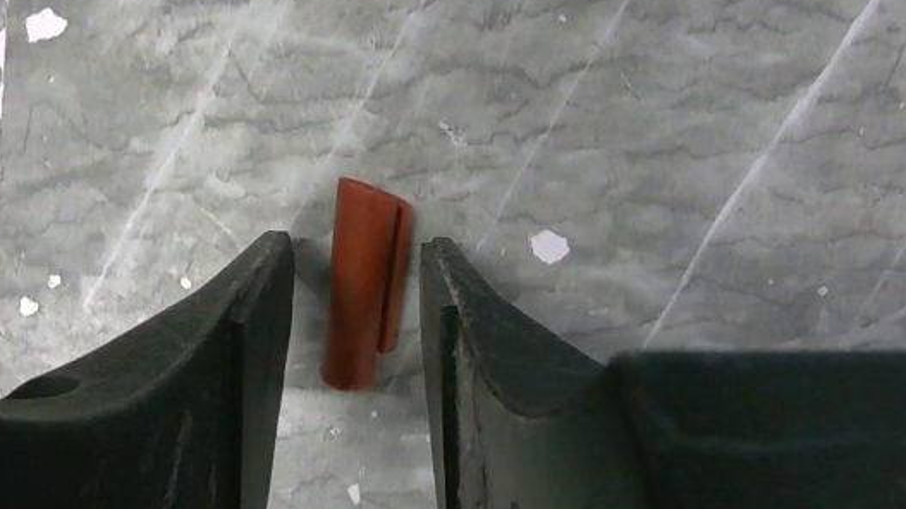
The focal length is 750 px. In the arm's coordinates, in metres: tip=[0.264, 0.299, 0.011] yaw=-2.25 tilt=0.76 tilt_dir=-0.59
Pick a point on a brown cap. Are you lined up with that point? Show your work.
Brown cap: at (373, 214)
Going straight down, the gripper lands at: (356, 255)
Offset right in the picture: about 0.004 m
Offset up in the picture: about 0.008 m
Picture right, in the arm's axes = (cos(yaw), sin(yaw)) = (cos(-2.25), sin(-2.25)) = (-0.628, -0.778)
Picture up, in the arm's axes = (-sin(yaw), cos(yaw)) = (0.778, -0.628)
Move = offset right * picture right + offset up * picture up = 0.004 * (-0.628, -0.778) + 0.008 * (0.778, -0.628) = (0.004, -0.008) m
Goal = tip + move = (0.264, 0.299) + (0.004, -0.008) = (0.268, 0.291) m
Length of the move = sqrt(0.004^2 + (-0.008)^2) = 0.009 m
Lined up (within 0.02 m)? 0.009 < 0.02, so yes
